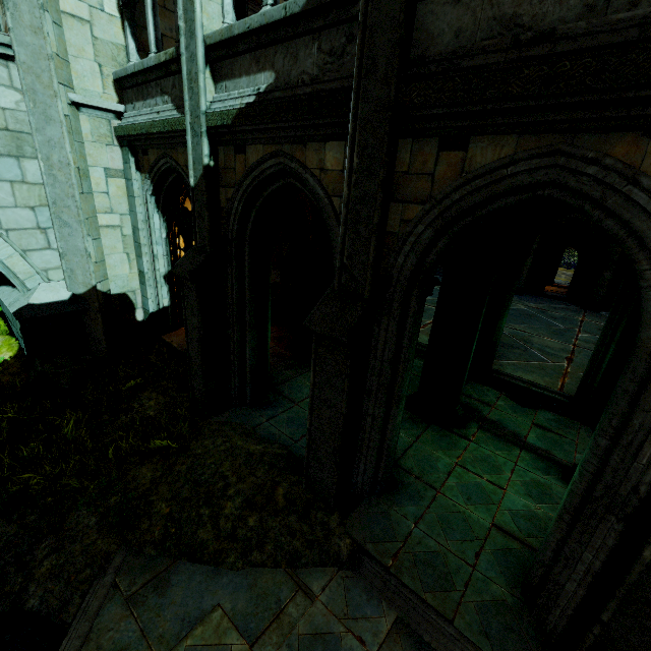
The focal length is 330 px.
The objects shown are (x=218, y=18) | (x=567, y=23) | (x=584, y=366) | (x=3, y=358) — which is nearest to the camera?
(x=567, y=23)

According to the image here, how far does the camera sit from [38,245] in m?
6.63

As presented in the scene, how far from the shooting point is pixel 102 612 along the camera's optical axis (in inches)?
140

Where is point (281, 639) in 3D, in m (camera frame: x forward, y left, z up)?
(3.48, 0.47, -3.35)

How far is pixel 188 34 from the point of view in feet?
15.0

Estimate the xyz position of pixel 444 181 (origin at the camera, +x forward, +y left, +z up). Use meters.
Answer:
(3.11, -1.13, 1.37)

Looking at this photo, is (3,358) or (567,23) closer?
(567,23)

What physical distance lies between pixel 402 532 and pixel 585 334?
38.8 feet

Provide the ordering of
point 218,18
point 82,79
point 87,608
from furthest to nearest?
point 82,79
point 218,18
point 87,608

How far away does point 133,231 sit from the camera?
24.9ft

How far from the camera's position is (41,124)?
5.84 meters

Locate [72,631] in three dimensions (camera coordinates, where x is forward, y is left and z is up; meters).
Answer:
(3.48, 2.70, -3.27)

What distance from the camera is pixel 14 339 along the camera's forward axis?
7785 mm

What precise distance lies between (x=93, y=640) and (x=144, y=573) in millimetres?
679

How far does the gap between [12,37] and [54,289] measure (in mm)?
4280

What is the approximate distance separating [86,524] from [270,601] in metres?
2.75

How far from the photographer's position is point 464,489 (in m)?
5.28

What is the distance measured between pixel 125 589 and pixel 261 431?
2835 millimetres

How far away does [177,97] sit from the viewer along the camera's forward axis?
5.48 m

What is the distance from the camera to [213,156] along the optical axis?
5117mm

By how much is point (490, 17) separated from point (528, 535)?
19.6 ft

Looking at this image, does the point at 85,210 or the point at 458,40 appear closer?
the point at 458,40
